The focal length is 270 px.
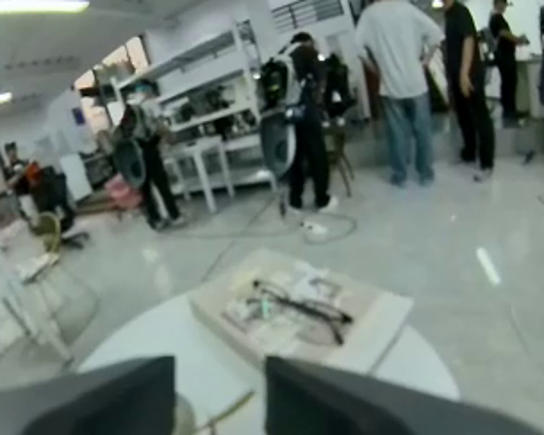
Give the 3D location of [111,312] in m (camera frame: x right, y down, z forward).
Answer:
(-1.091, 0.669, 1.562)

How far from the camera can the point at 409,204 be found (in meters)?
2.11

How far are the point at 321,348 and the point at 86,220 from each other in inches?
206.10

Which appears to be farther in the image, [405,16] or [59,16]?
[59,16]

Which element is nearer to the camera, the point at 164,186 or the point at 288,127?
the point at 288,127

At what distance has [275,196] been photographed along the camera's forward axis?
9.649ft

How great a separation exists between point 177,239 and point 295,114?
1.56 m

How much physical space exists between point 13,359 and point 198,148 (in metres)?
2.48

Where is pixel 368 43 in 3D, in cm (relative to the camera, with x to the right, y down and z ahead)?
(84.5, -142.9, 202.8)

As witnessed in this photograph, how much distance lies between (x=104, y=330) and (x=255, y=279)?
1553mm

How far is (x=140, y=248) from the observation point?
2.47m

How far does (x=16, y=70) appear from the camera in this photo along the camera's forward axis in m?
2.77

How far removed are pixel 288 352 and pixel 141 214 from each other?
149.74 inches

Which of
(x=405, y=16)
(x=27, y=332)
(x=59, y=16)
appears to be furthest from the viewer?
(x=59, y=16)

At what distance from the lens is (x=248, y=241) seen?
82.86 inches

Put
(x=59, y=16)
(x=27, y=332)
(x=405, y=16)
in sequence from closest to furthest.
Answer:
(x=27, y=332) → (x=405, y=16) → (x=59, y=16)

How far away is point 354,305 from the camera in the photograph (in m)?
0.33

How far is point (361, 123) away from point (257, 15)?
2.43 metres

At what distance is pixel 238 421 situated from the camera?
0.25 metres

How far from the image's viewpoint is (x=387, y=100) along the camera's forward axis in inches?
85.71

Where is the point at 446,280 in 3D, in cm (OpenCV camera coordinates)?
(90.9, 31.2, 129.1)

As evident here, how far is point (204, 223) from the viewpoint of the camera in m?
2.68
